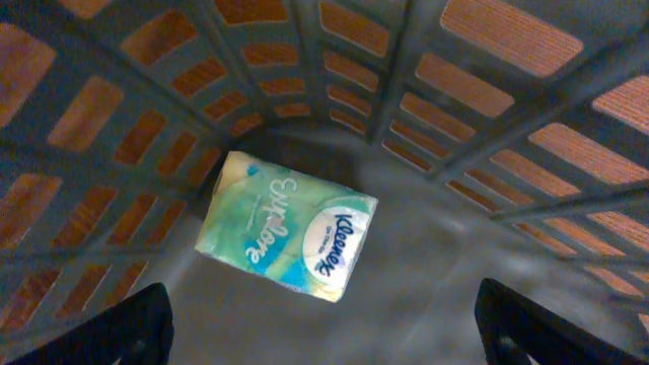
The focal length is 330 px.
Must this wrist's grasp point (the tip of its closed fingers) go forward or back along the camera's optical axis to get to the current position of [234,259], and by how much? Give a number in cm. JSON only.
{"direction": "forward", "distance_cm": 6.3}

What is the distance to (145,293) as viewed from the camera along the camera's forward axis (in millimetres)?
85

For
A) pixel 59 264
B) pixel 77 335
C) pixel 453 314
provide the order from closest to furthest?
pixel 77 335 → pixel 59 264 → pixel 453 314

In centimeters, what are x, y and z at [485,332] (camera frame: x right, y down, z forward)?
(4.4, 4.1, 9.0)

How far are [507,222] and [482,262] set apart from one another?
0.023 m

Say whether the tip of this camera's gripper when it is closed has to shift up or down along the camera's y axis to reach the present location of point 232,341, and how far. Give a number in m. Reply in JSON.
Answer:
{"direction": "down", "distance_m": 0.050}

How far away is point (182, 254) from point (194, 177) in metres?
0.044

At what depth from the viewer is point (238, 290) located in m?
0.176

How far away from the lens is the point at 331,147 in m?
0.176

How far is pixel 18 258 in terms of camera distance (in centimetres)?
10.7

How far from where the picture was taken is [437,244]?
0.167 meters

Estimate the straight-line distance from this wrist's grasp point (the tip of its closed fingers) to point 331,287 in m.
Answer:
0.055

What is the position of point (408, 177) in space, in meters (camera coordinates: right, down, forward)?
(0.043, -0.003, 0.170)

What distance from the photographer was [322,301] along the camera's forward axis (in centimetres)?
17.2

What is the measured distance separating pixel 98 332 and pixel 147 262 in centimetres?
11.0

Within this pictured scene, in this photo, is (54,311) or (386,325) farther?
(386,325)

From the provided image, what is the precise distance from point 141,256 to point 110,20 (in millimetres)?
115

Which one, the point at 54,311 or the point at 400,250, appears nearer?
the point at 54,311

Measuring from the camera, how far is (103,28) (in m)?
0.088

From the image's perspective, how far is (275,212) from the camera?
0.156 meters

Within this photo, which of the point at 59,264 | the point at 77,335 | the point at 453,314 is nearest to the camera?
the point at 77,335

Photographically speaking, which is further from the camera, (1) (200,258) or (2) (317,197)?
(1) (200,258)

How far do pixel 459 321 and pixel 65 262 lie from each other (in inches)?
6.85

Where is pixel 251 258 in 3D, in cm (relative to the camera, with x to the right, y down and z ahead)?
(-3.5, 3.5, 15.6)

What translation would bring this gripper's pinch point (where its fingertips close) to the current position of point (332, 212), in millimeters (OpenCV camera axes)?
(4, -20, 56)

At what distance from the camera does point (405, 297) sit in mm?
167

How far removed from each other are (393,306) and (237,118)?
0.407ft
